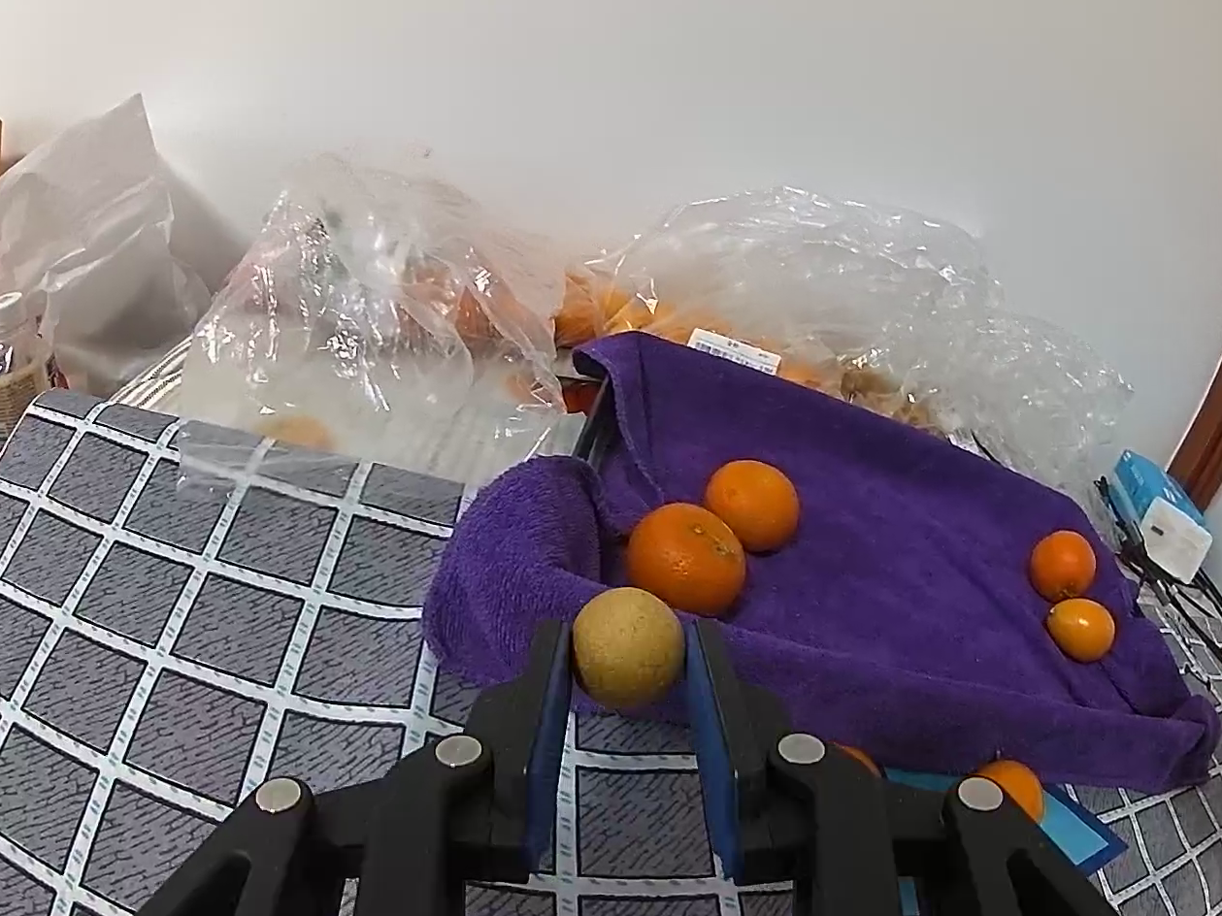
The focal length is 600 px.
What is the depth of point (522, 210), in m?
0.407
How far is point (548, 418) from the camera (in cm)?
23.4
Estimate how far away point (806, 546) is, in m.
0.254
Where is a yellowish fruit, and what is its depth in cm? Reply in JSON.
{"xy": [627, 636], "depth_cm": 10.8}
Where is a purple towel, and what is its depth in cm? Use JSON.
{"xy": [897, 632], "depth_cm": 22.4}
